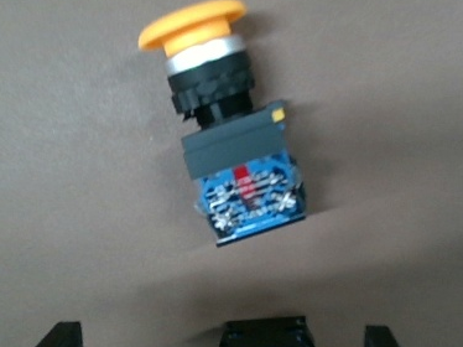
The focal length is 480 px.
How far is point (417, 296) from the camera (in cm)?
18.6
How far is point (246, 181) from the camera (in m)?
0.159
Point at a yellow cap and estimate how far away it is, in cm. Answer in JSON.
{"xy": [194, 24], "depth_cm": 15.6}
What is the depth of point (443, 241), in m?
0.184
